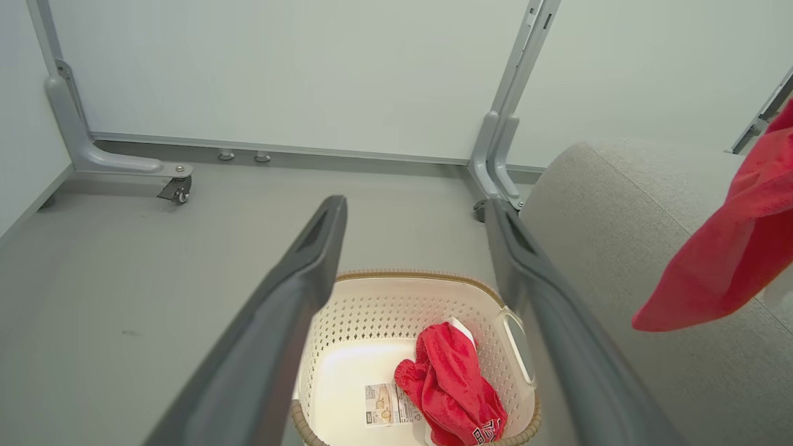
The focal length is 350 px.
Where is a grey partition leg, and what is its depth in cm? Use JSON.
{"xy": [91, 160], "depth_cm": 64.7}
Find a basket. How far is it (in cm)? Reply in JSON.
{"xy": [384, 304], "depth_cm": 53.9}
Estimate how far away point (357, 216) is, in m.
0.82
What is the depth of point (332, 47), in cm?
76.2
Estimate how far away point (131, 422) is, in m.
0.42
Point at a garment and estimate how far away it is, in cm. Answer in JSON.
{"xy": [441, 381], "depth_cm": 45.1}
